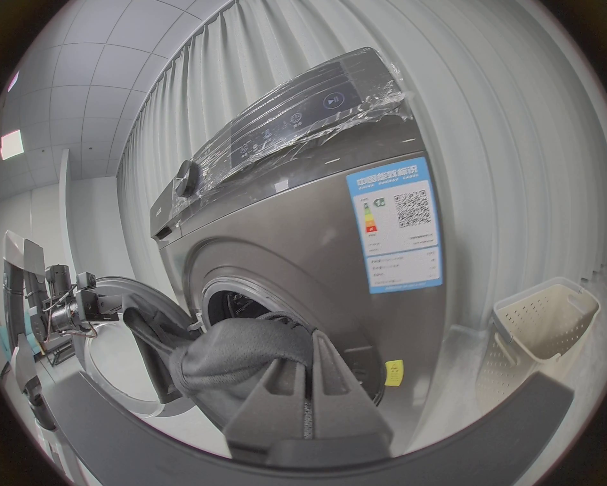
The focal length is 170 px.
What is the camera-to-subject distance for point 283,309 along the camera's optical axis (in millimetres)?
209

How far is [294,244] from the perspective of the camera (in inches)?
6.77

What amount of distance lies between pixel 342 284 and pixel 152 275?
2648mm

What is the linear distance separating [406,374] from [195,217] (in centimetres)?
37.4

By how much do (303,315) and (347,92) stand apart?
24.2cm

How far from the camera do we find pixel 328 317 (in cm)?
18.4

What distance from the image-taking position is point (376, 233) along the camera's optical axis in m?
0.13

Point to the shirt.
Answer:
(240, 355)

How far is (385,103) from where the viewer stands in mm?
94

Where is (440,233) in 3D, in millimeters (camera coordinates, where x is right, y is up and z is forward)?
(111, 8, 111)

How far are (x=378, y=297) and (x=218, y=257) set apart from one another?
23.9 centimetres

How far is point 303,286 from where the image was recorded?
18.7 centimetres

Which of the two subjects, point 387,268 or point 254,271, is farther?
point 254,271

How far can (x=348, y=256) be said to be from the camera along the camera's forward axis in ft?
0.49

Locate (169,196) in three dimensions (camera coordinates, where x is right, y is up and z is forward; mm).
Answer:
(-269, 94, 273)

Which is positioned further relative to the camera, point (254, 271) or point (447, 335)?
point (254, 271)

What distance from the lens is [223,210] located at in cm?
20.3

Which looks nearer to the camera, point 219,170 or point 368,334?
point 368,334

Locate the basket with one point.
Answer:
(540, 331)
